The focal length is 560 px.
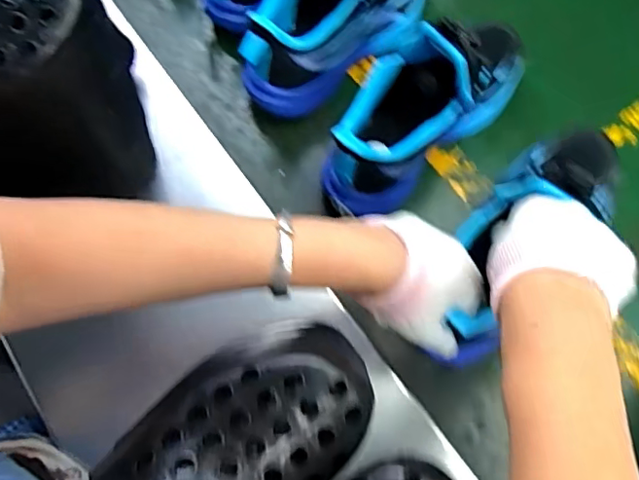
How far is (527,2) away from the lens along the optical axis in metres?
0.67

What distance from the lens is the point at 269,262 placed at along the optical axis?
0.33 m

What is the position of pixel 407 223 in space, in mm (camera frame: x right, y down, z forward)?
(63, -12, 402)

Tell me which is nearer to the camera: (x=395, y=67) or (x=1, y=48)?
(x=1, y=48)

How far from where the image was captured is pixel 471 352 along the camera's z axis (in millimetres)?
462

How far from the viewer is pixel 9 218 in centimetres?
29.4

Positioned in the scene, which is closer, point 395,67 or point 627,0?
point 395,67

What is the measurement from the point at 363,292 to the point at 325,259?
0.04m

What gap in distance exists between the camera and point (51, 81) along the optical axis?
0.35m

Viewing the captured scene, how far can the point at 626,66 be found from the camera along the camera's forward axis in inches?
27.59

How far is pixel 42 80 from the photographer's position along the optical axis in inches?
13.81

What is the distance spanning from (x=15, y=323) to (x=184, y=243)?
0.330 feet

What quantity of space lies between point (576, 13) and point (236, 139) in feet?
1.50

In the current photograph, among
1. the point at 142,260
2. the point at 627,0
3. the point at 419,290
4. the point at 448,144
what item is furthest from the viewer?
the point at 627,0

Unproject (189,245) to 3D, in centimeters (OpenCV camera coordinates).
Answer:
(-7.3, 0.3, 31.6)

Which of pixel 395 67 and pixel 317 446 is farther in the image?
pixel 395 67

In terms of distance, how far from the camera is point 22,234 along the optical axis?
0.29m

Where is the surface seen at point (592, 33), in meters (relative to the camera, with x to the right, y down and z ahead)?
(0.348, -0.262, 0.690)

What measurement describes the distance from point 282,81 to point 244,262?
0.26m

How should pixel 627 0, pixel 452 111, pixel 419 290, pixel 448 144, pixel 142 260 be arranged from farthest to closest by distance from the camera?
pixel 627 0 → pixel 448 144 → pixel 452 111 → pixel 419 290 → pixel 142 260

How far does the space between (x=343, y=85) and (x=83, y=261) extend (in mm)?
377

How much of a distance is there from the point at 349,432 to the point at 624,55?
2.113ft

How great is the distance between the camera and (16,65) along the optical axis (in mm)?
335
